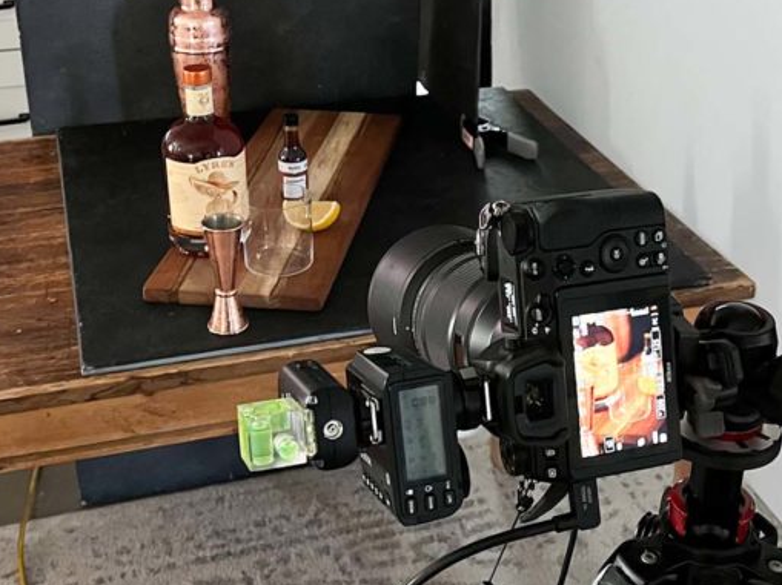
The depth of the copper jigger cup at (225,272) is 1.86 metres.
The depth of the black tabletop mat at (395,212) is 2.17 metres.
The depth of the spot at pixel (119,72) is 2.48 metres.
The depth of the spot at pixel (406,481) is 1.30 metres.
The depth of the spot at pixel (446,340) is 1.45 metres.
